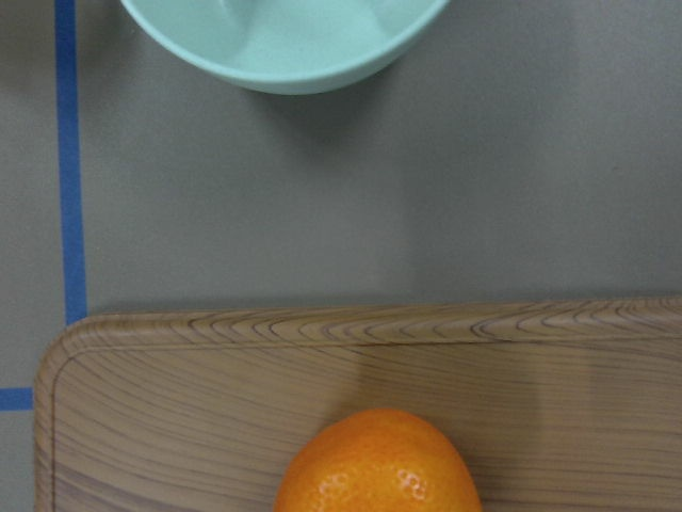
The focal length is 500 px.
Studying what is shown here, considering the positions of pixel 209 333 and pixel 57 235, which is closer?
pixel 209 333

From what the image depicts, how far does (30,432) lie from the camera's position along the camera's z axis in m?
0.221

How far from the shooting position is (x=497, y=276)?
0.685 ft

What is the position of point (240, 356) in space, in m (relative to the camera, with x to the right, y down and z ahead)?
(-0.041, 0.040, 0.202)

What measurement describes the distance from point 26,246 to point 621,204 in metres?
0.262

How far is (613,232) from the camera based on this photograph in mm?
206

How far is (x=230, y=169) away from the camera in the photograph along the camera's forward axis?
8.66 inches

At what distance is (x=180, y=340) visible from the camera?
0.205m

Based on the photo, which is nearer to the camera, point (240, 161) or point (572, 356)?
point (572, 356)

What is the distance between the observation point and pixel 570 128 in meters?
0.210

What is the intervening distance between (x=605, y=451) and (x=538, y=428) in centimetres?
2.6

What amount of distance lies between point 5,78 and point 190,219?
112mm

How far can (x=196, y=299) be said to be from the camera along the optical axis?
218 mm

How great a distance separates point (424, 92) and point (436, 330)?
10.2cm

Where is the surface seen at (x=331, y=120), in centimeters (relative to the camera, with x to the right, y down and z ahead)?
(-0.4, -6.1, 21.8)

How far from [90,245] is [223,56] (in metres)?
0.103

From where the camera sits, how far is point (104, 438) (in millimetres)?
205

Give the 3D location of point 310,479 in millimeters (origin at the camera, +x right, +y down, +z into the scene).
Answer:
(-10, 68, 154)

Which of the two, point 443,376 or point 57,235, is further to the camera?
point 57,235

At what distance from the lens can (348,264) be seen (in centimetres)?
21.4

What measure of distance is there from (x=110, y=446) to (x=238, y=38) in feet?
0.588
